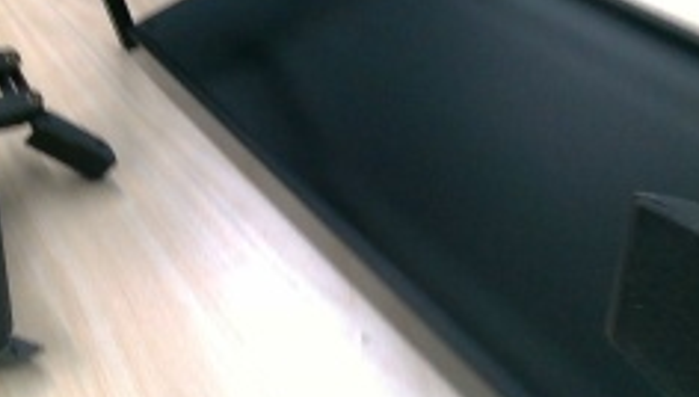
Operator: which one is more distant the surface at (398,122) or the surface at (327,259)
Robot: The surface at (398,122).
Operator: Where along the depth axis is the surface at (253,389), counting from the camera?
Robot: Approximately 214 millimeters.
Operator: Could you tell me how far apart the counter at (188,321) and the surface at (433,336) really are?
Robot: Approximately 86 millimeters.
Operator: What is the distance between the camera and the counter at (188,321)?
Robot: Approximately 229 millimeters.
